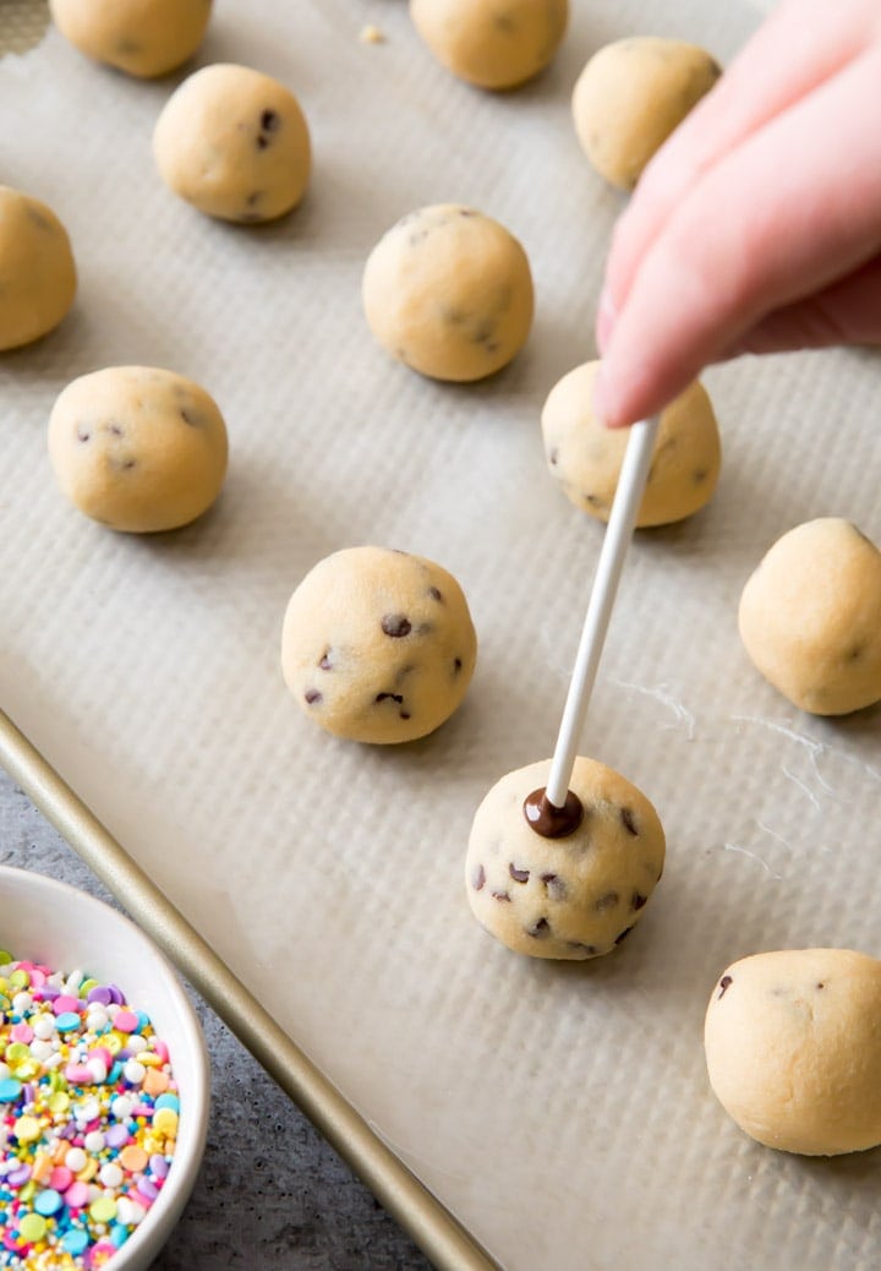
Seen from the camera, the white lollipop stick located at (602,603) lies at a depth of 32.2 cm.
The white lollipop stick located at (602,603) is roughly 0.3 cm across.
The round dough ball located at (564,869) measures 3.6 cm across.
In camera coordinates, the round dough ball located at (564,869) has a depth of 37.7 cm.
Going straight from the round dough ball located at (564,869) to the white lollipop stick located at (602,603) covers 7.2 cm.
